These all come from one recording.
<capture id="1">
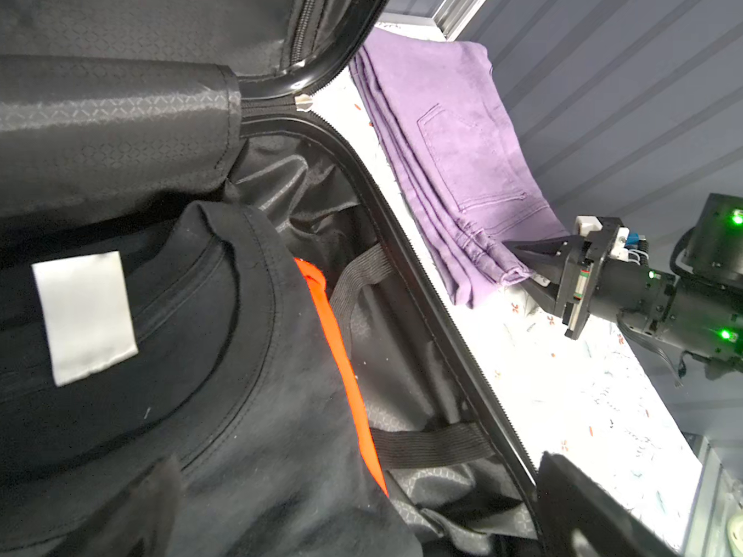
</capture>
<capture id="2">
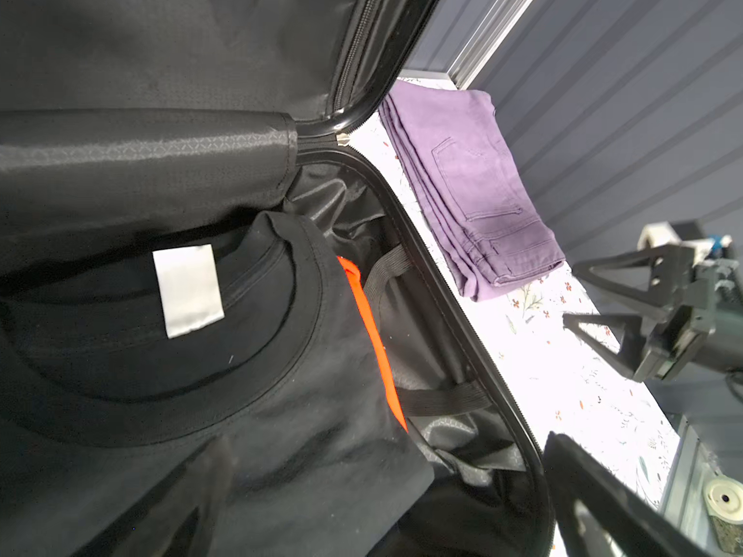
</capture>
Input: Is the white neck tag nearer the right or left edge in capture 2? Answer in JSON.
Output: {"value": "left"}
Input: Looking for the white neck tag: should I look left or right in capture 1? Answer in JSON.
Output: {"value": "left"}
